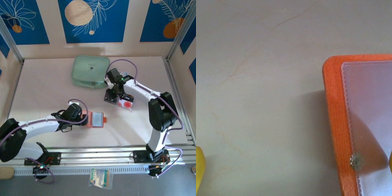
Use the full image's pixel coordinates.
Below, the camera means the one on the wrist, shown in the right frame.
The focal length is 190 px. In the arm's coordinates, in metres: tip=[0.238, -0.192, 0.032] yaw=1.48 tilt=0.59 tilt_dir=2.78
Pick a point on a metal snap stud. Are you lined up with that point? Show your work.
Metal snap stud: at (355, 161)
Going straight down, the gripper lands at: (291, 148)
Gap right in the image: about 0.027 m
Gap up in the image: about -0.003 m
Image right, in the arm's axes = (cos(yaw), sin(yaw)) = (cos(1.48), sin(1.48)) = (0.091, 0.996)
Image up, in the arm's axes = (-sin(yaw), cos(yaw)) = (-0.996, 0.091)
Move = gap right * image right + gap up * image up = 0.027 * (0.091, 0.996) + (-0.003) * (-0.996, 0.091) = (0.005, 0.027) m
New position = tip + move = (0.238, -0.192) + (0.005, 0.027) = (0.243, -0.165) m
Distance to move = sqrt(0.005^2 + 0.027^2) = 0.027 m
Lined up (within 0.02 m)? 0.027 >= 0.02, so no
